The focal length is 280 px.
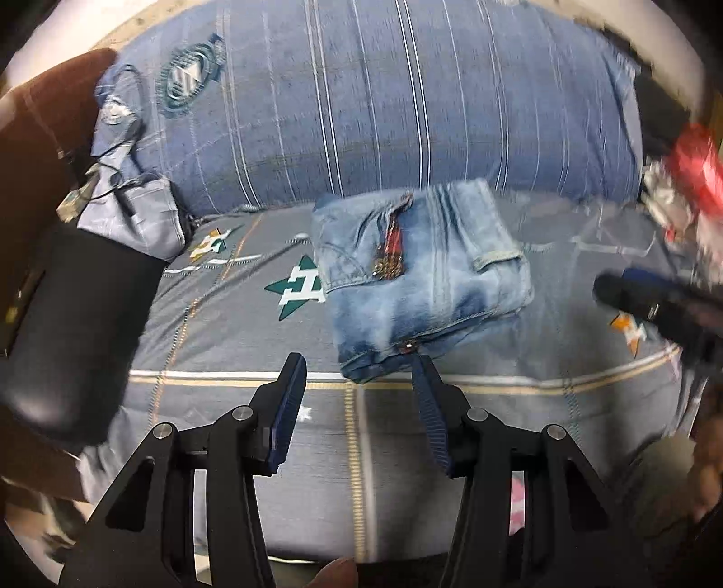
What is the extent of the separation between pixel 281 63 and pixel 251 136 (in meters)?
0.137

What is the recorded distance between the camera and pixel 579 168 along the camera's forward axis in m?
0.401

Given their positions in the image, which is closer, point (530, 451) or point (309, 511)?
point (530, 451)

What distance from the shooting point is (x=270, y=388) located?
9.1 centimetres

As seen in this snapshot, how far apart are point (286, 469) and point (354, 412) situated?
82mm

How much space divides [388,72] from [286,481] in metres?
0.543

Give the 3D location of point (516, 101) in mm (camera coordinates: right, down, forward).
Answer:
(283, -346, 344)

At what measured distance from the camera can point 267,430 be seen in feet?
0.237

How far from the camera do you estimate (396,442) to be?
0.217 m

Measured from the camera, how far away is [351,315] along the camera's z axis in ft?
0.765

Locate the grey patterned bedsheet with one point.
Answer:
[226, 347]

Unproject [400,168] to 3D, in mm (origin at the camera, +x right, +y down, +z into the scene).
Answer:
(72, -214, 432)

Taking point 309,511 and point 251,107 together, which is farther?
point 251,107

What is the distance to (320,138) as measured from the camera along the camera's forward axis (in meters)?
0.392

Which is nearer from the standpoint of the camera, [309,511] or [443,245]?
[309,511]

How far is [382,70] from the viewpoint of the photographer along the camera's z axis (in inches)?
13.03

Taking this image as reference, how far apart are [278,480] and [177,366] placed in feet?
0.591

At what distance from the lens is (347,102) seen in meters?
0.360
